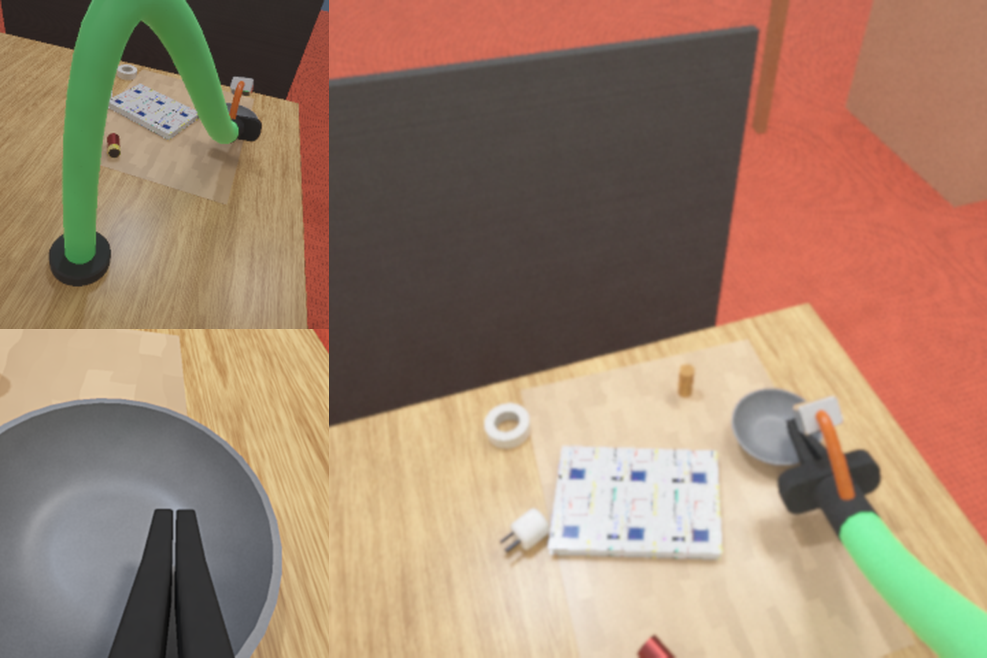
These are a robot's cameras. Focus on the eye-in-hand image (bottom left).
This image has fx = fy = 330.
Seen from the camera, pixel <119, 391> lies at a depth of 0.18 metres.
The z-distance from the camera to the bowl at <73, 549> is 0.13 metres.
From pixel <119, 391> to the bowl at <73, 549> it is 0.10 metres.
